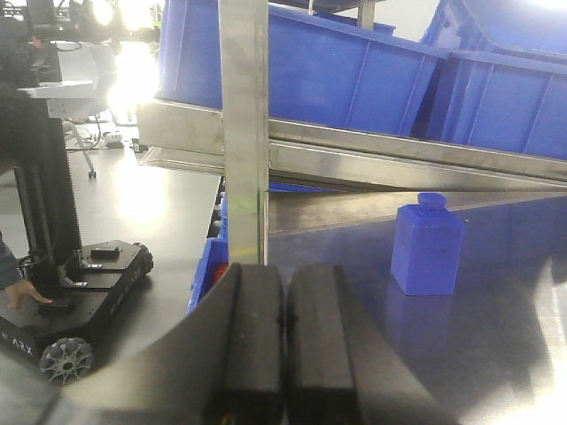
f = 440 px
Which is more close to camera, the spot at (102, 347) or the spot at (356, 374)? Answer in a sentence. That would be the spot at (356, 374).
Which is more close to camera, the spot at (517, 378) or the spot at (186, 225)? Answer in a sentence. That would be the spot at (517, 378).
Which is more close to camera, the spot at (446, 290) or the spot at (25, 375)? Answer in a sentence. That would be the spot at (446, 290).
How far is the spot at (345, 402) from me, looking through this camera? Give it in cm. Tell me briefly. About 6.7 cm from the camera.
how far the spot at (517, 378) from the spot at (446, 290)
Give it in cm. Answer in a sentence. I'd say 10.4 cm.
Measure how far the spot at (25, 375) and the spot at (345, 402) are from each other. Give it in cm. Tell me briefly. Looks like 159.7 cm.
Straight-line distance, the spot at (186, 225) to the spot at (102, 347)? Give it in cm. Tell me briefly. Roughly 101.9 cm in a straight line.
